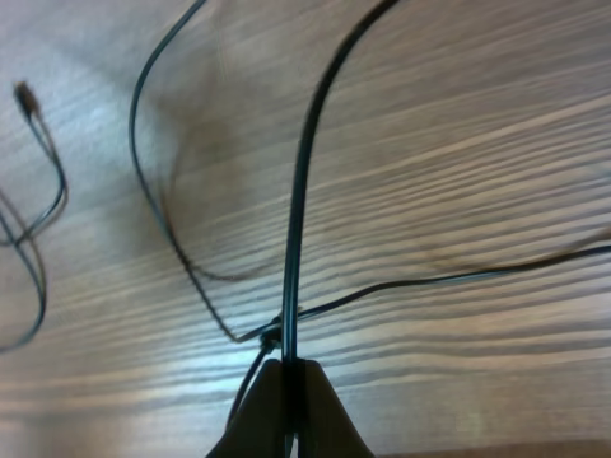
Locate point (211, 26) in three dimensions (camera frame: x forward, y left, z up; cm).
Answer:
(24.8, 5.7, 12.3)

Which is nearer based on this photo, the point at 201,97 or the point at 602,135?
the point at 602,135

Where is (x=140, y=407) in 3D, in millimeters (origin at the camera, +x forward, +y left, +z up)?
(375, 152, -165)

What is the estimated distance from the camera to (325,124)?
0.813 feet

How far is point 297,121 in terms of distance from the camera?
0.252 m

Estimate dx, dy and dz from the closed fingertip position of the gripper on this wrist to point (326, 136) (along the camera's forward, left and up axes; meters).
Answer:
(0.155, -0.015, 0.090)

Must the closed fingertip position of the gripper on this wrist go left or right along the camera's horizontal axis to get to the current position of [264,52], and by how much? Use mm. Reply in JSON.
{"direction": "left", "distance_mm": 22}

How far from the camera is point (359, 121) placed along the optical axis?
242 millimetres

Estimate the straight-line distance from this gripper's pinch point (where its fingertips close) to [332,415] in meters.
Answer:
0.029

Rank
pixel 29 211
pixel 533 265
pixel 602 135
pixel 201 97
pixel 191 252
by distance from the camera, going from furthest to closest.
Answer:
1. pixel 29 211
2. pixel 191 252
3. pixel 201 97
4. pixel 533 265
5. pixel 602 135

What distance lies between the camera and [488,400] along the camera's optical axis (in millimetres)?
275

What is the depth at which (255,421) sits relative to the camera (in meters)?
0.065

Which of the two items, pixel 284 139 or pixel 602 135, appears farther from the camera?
pixel 284 139

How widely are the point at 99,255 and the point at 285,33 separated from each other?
0.740ft

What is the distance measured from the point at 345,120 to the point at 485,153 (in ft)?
0.263

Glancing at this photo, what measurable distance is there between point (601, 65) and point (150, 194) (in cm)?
27.9

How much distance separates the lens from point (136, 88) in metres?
0.275

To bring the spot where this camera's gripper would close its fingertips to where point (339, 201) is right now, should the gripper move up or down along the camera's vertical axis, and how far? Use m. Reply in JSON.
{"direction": "up", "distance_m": 0.052}

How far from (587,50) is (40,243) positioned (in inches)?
15.92

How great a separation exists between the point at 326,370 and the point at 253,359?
5.8cm

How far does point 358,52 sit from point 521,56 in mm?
83

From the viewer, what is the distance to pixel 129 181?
300mm

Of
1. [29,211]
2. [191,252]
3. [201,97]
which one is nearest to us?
[201,97]

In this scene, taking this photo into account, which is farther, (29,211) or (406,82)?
(29,211)

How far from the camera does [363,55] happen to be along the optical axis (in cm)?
23.0

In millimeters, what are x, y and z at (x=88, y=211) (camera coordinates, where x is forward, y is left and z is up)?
(320, 171, 14)

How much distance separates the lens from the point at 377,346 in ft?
0.937
